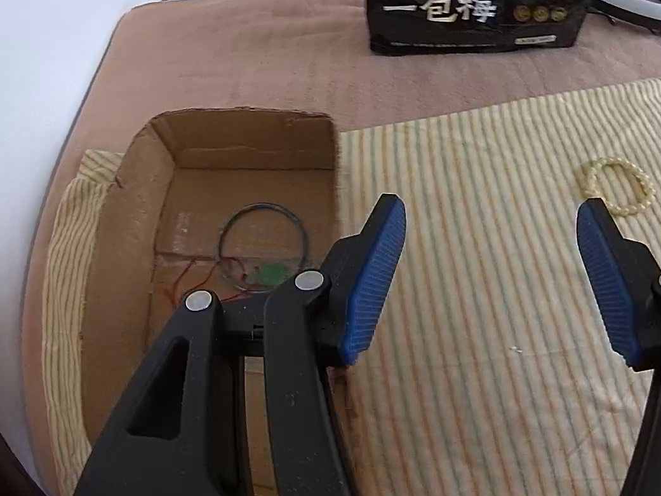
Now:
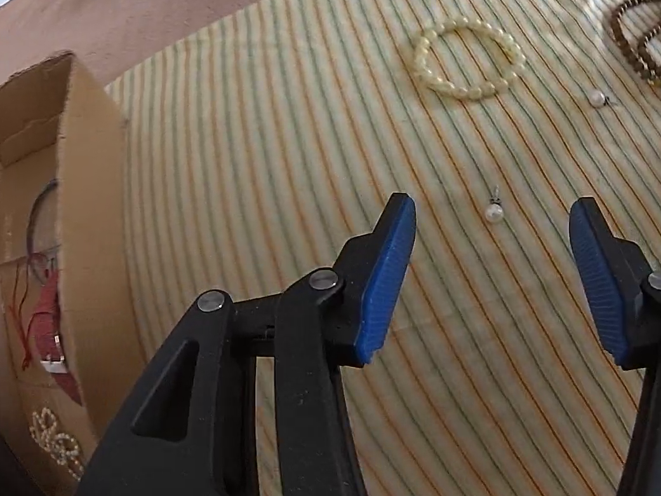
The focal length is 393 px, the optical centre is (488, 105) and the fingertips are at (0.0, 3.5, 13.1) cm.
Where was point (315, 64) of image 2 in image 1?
[518, 171]
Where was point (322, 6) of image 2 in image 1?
[520, 127]
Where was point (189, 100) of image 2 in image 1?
[412, 175]
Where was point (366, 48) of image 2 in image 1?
[553, 167]
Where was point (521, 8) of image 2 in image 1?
[653, 154]
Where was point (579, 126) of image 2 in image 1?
out of view
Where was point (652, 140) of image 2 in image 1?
out of view
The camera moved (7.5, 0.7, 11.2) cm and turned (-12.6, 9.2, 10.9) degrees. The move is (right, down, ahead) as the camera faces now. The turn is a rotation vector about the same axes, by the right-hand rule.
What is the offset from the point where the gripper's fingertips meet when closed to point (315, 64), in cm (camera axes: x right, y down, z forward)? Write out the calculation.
Match in image 1: (518, 171)
Lens distortion: too large to triangulate
Depth ≈ 20.6 cm
Right of the camera ≈ -9.8 cm
Down from the camera ≈ -2.3 cm
Offset = (right, down, depth) - fingertips = (-9.8, -2.3, 20.6) - (0.0, 3.5, 13.1) = (-9.8, -5.8, 7.5) cm
Between the fingers? no
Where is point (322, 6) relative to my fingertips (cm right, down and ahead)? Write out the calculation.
Match in image 1: (520, 127)
Lens distortion: too large to triangulate
Depth ≈ 23.0 cm
Right of the camera ≈ -10.6 cm
Down from the camera ≈ -6.4 cm
Offset = (right, down, depth) - fingertips = (-10.6, -6.4, 23.0) - (0.0, 3.5, 13.1) = (-10.6, -9.9, 9.9) cm
Between the fingers? no
